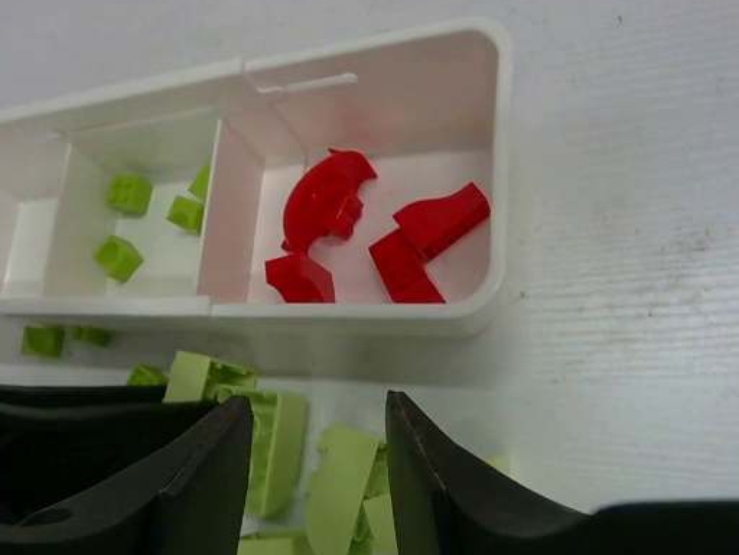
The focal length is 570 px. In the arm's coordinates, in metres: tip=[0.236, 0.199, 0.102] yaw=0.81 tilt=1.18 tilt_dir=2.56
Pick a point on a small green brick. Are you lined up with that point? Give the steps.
Small green brick: at (143, 375)
Spot straight below the gripper: (410, 433)
Gap right in the picture ≈ -0.124 m
Gap up in the picture ≈ 0.031 m
Picture right, in the arm's axes = (cos(yaw), sin(yaw)) = (cos(0.81), sin(0.81)) = (0.689, 0.724)
Picture up, in the arm's axes = (-sin(yaw), cos(yaw)) = (-0.724, 0.689)
Move = gap right × picture right + gap up × picture up = -0.124 × (0.689, 0.724) + 0.031 × (-0.724, 0.689) = (-0.108, -0.068) m
Goal = tip + move = (0.236, 0.199) + (-0.108, -0.068) = (0.128, 0.131) m
Distance to move = √((-0.108)² + (-0.068)²) = 0.128 m
Lined up (within 0.02 m)? 0.128 ≥ 0.02, so no
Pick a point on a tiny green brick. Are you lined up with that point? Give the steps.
Tiny green brick: at (41, 341)
Spot straight below the gripper: (410, 433)
Gap right in the picture ≈ -0.194 m
Gap up in the picture ≈ 0.056 m
Picture right, in the arm's axes = (cos(yaw), sin(yaw)) = (cos(0.81), sin(0.81)) = (0.689, 0.724)
Picture up, in the arm's axes = (-sin(yaw), cos(yaw)) = (-0.724, 0.689)
Move = gap right × picture right + gap up × picture up = -0.194 × (0.689, 0.724) + 0.056 × (-0.724, 0.689) = (-0.174, -0.102) m
Goal = tip + move = (0.236, 0.199) + (-0.174, -0.102) = (0.062, 0.097) m
Distance to move = √((-0.174)² + (-0.102)²) = 0.202 m
Lined up (within 0.02 m)? 0.202 ≥ 0.02, so no
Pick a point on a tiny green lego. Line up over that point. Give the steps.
Tiny green lego: at (119, 256)
Spot straight below the gripper: (410, 433)
Gap right in the picture ≈ -0.135 m
Gap up in the picture ≈ 0.090 m
Picture right, in the arm's axes = (cos(yaw), sin(yaw)) = (cos(0.81), sin(0.81)) = (0.689, 0.724)
Picture up, in the arm's axes = (-sin(yaw), cos(yaw)) = (-0.724, 0.689)
Move = gap right × picture right + gap up × picture up = -0.135 × (0.689, 0.724) + 0.090 × (-0.724, 0.689) = (-0.158, -0.036) m
Goal = tip + move = (0.236, 0.199) + (-0.158, -0.036) = (0.078, 0.163) m
Distance to move = √((-0.158)² + (-0.036)²) = 0.162 m
Lined up before moving (within 0.02 m)? 0.162 ≥ 0.02, so no
